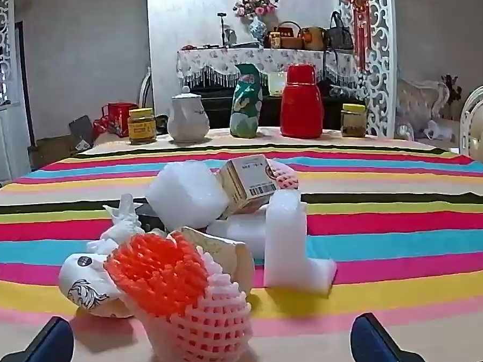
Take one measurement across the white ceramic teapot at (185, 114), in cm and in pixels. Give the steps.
Actual size ≈ 10.5 cm
Edges: (171, 114), (206, 114)
Size in the image = 206 - 171 = 35 px
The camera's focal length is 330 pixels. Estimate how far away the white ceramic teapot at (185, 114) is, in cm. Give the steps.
Depth = focal length · actual size / size in the image = 330 · 10.5 / 35 = 99.0 cm
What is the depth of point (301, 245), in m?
0.296
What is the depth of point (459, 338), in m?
0.217
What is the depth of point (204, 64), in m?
2.481
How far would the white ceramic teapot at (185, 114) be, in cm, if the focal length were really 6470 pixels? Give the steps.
Depth = focal length · actual size / size in the image = 6470 · 10.5 / 35 = 1941.0 cm
